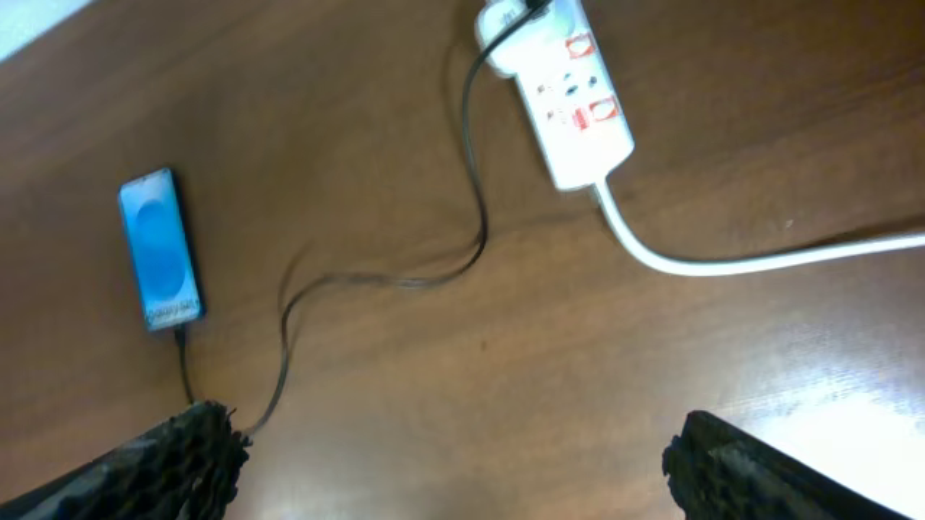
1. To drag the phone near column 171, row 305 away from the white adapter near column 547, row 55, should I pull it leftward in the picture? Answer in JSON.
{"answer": "yes"}
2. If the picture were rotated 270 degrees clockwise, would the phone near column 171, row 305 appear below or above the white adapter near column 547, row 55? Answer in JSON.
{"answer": "below"}
